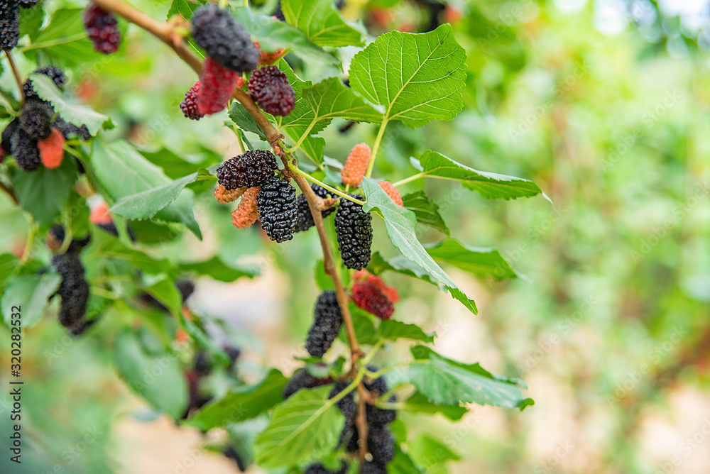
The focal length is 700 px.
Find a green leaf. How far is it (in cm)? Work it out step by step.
Location: (407, 238)
Endpoints: (362, 182), (474, 313)
Apparent size = √((474 - 362)² + (313 - 182)²) = 172 px
True size ≈ 5.7 cm
Distance from the camera = focal length · true size / apparent size = 700 · 5.7 / 172 = 23.2 cm
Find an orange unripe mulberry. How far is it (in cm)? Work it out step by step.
Location: (356, 165)
Endpoints: (348, 185), (365, 143)
Apparent size = √((365 - 348)² + (185 - 143)²) = 45 px
True size ≈ 1.8 cm
Distance from the camera = focal length · true size / apparent size = 700 · 1.8 / 45 = 28.0 cm
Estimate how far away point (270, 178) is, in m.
0.25
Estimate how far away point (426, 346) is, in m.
0.31
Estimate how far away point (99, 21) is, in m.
0.21
